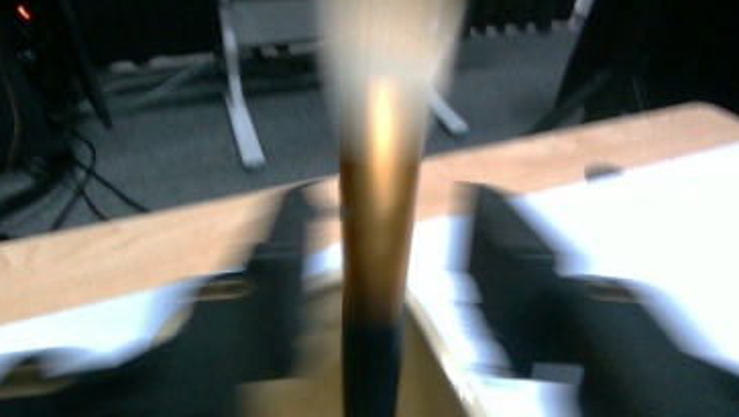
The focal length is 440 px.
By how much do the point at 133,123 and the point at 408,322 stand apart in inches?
65.12

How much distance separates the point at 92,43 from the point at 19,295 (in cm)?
187.1

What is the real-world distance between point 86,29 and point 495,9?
6.238ft

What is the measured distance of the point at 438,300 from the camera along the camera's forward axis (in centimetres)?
28.2

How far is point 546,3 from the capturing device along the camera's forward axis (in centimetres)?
238.2

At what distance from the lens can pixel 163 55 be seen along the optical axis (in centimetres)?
187.6

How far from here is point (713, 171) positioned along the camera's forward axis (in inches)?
16.39

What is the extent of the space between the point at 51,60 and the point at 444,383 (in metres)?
1.700

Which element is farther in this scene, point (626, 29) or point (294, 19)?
point (294, 19)

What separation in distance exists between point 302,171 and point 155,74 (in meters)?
0.910

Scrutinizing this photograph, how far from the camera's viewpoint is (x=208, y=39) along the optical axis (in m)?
1.899

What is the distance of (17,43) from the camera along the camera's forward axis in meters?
1.232

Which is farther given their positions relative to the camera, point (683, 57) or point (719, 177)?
point (683, 57)

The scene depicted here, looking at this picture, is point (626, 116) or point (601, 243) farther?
point (626, 116)

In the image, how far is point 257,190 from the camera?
131.3cm

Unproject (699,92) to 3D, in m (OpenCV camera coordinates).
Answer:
(0.847, -0.299, 1.170)

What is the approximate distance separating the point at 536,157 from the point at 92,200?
4.049 feet

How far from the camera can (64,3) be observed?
1053 mm

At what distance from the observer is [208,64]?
1851 millimetres

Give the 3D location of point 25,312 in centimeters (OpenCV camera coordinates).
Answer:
(-22.0, 6.6, 27.0)

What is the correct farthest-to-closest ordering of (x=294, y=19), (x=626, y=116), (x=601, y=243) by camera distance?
(x=294, y=19), (x=626, y=116), (x=601, y=243)

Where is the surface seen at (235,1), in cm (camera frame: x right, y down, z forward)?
(-44.6, -68.7, 143.4)

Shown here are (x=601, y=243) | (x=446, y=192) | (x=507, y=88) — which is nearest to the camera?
(x=601, y=243)
